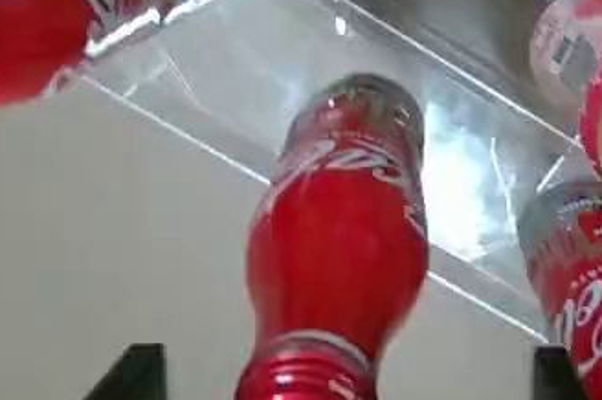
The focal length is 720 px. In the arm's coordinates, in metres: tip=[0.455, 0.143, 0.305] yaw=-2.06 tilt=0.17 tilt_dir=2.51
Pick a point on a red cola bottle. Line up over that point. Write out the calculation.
Red cola bottle: pixel (340, 233)
Going straight down, the gripper lands at: (352, 363)
Offset right in the picture ≈ -0.005 m
Offset up in the picture ≈ 0.019 m
Picture right, in the arm's axes = (cos(yaw), sin(yaw)) = (cos(-2.06), sin(-2.06)) = (-0.470, -0.883)
Picture up, in the arm's axes = (-sin(yaw), cos(yaw)) = (0.883, -0.470)
Move = offset right × picture right + offset up × picture up = -0.005 × (-0.470, -0.883) + 0.019 × (0.883, -0.470) = (0.019, -0.005) m
New position = tip + move = (0.455, 0.143) + (0.019, -0.005) = (0.474, 0.138) m
Length of the move = √(0.019² + (-0.005)²) = 0.01965 m
Already lined up (within 0.02 m)? 0.01965 < 0.02, so yes
